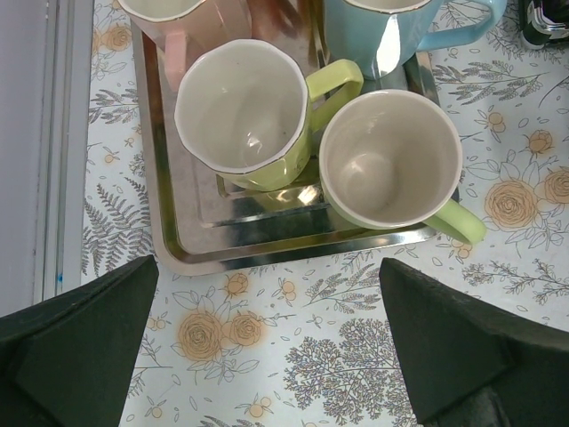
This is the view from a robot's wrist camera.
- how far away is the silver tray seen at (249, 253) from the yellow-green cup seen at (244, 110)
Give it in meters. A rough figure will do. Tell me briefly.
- Close to 0.12 m.
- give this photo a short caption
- pastel mugs on a shiny metal tray
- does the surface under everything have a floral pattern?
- yes, it's covered in flowers and leafy sprigs.
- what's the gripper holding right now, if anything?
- nothing, it's empty
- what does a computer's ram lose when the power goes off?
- the data stored in it
